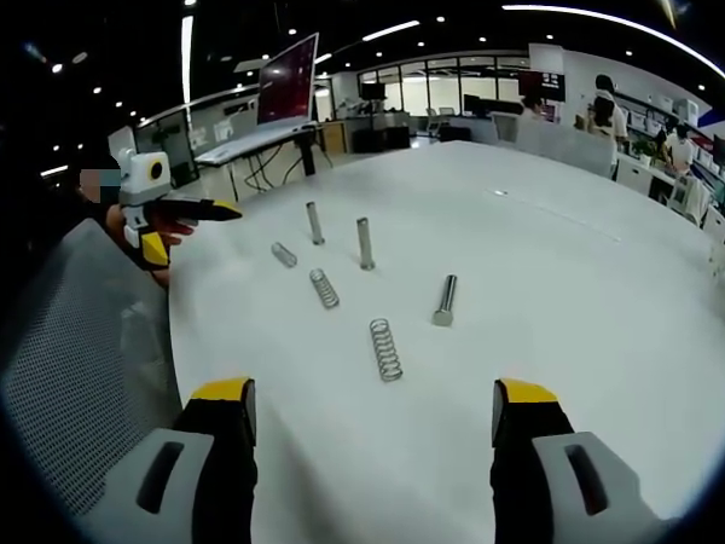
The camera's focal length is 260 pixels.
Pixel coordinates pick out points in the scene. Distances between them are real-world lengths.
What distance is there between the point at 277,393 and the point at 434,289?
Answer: roughly 17.3 cm
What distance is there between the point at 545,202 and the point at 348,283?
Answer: roughly 43.4 cm
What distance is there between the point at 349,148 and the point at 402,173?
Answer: roughly 455.2 cm
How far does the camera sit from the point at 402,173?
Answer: roughly 61.5 cm
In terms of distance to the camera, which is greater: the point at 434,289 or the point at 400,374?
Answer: the point at 434,289
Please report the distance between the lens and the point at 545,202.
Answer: roughly 40.8 cm
